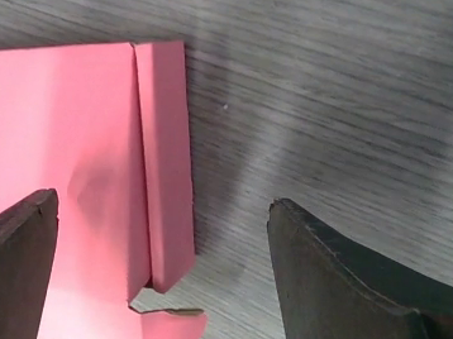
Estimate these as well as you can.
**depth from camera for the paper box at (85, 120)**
~0.154 m

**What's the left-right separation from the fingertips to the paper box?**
left by 0.024 m

